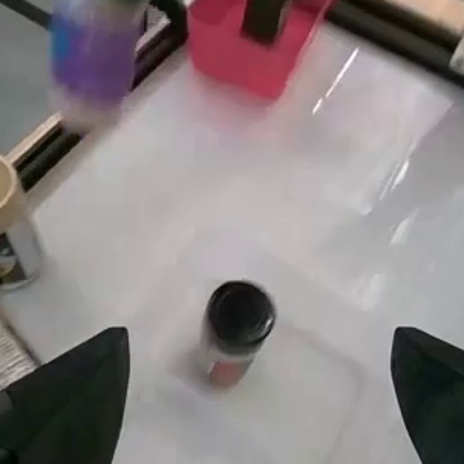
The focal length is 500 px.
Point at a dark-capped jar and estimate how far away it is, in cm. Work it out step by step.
Location: (236, 326)
Opposite edges: (204, 316), (259, 350)
Size in the image = sqrt((259 - 204)^2 + (350 - 316)^2) = 65 px
Physical size ≈ 4.1 cm
Distance = focal length * physical size / size in the image = 500 * 4.1 / 65 = 31.5 cm
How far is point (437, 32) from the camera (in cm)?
63.8
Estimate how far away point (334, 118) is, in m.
0.557
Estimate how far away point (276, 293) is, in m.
0.446
